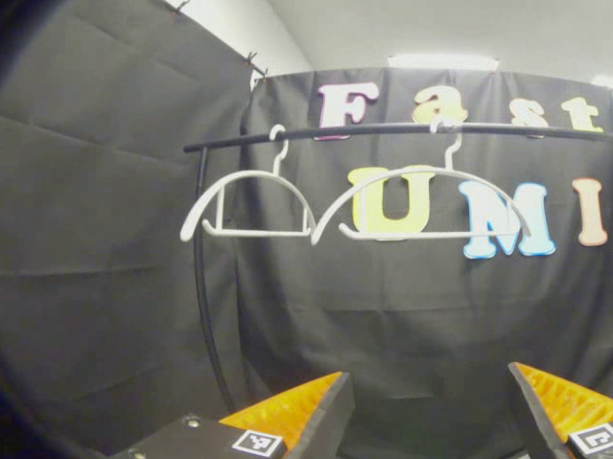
**Question:** Give me the range from the camera to the point at column 540, row 185. Reply in plain English.
**Answer:** The z-distance from the camera to the point at column 540, row 185 is 32.8 inches.

**Question:** How far back from the lens is the black rail seen at column 416, row 129? Reply in plain English. If something is missing from the image, reply missing.
**Answer:** The camera sees the black rail seen at column 416, row 129 at a depth of 16.9 inches.

